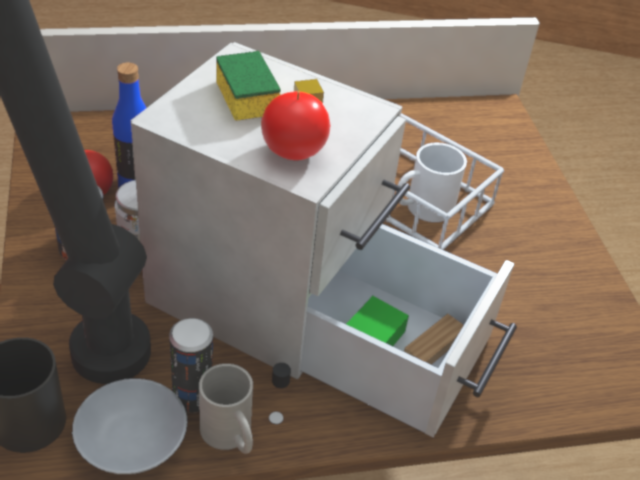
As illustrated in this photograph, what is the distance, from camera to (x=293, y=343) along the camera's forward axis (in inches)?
46.55

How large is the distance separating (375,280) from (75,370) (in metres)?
0.45

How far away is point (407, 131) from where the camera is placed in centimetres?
165.9

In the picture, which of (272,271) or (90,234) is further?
(272,271)

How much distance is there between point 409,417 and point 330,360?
0.417 ft

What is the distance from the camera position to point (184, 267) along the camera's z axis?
1.20 meters

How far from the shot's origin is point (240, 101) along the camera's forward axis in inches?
42.59

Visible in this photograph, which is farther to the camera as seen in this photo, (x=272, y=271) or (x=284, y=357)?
(x=284, y=357)

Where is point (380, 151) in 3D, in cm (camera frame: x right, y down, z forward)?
(7.5, -10.9, 110.5)

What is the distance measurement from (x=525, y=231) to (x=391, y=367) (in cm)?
47.0

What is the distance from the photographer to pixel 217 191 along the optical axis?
1.08 m

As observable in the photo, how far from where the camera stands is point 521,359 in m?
1.28

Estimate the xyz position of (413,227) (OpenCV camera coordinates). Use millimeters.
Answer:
(150, -20, 1438)

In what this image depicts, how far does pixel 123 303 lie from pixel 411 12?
2.90 metres

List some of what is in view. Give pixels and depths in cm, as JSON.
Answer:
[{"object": "mug", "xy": [433, 182], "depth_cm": 142.7}, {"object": "cap", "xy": [281, 375], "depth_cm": 119.7}]

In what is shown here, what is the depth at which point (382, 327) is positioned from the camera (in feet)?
4.08

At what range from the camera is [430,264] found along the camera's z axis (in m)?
1.27

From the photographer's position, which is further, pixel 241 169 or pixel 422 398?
pixel 422 398
